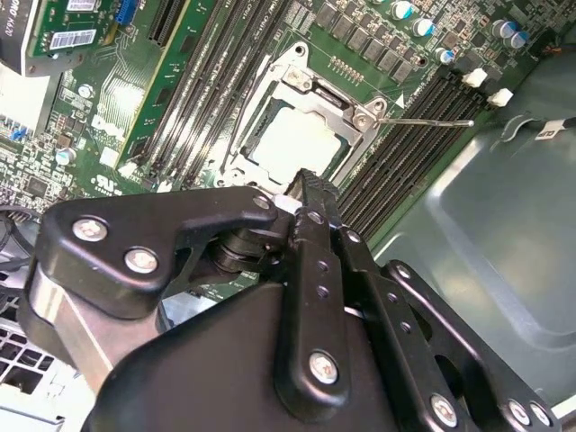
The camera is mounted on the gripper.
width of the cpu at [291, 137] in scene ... 43 mm.
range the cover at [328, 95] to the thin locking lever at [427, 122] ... 61 mm.
